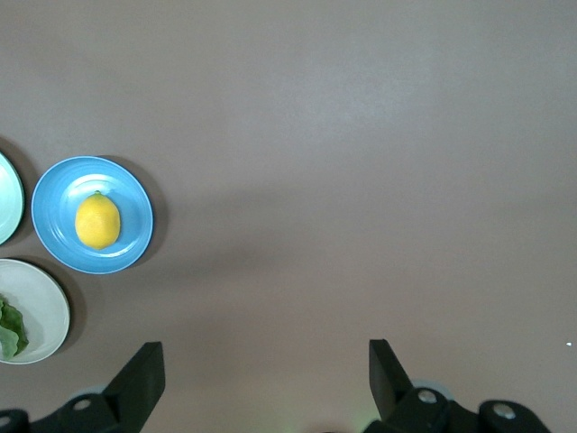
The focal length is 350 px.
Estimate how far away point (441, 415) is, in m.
0.096
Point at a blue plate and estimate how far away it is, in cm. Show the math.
Position in the image: (55, 207)
Edges: (32, 215), (152, 215)
Size in the image = 152 - 32 = 120 px
True size ≈ 19.5 cm
Depth = focal length × true size / size in the image = 350 × 19.5 / 120 = 56.9 cm
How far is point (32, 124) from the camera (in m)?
0.554
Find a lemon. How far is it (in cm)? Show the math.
Position in the image: (98, 222)
Edges: (80, 204), (115, 240)
Size in the image = √((115 - 80)² + (240 - 204)²) = 50 px
True size ≈ 7.5 cm
Depth = focal length × true size / size in the image = 350 × 7.5 / 50 = 52.5 cm
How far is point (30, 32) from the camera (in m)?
0.525
